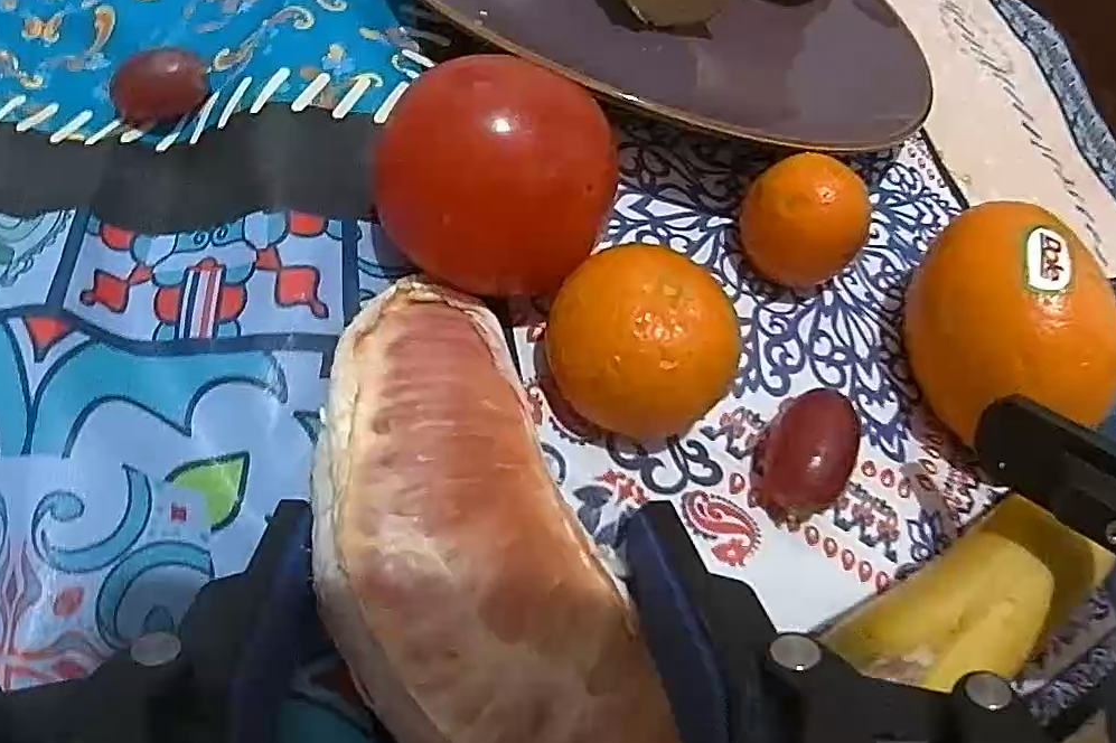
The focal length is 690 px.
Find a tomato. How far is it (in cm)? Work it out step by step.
Location: (496, 171)
Edges: (384, 126), (605, 224)
Span in pixels = sqrt((605 - 384)^2 + (224 - 126)^2) = 242 px
Physical span: about 4.5 cm
Distance = focal length * physical span / span in pixels = 690 * 4.5 / 242 = 12.8 cm
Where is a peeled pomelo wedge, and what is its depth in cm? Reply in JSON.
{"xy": [479, 585], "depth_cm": 9.6}
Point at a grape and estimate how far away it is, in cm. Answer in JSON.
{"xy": [809, 445], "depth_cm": 12.2}
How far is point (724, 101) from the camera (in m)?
0.179
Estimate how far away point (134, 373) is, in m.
0.120
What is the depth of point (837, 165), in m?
0.145
